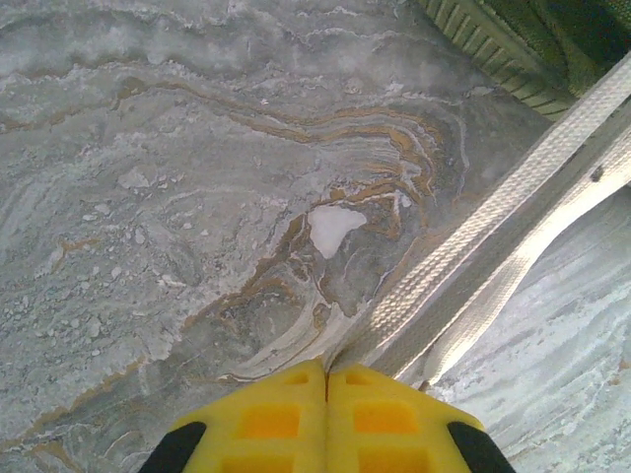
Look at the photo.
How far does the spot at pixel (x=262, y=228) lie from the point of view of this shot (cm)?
About 14.5 centimetres.
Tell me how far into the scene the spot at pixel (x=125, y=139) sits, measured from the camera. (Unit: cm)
About 14.3 centimetres.
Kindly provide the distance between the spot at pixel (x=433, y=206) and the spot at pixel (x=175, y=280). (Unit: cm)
About 10.1 centimetres.
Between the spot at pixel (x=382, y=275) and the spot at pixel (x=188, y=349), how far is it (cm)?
About 7.8 centimetres.
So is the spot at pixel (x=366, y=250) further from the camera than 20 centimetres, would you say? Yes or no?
No.
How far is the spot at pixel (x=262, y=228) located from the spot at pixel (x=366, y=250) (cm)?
About 4.0 centimetres.
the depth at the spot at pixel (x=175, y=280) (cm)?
About 14.5 centimetres.
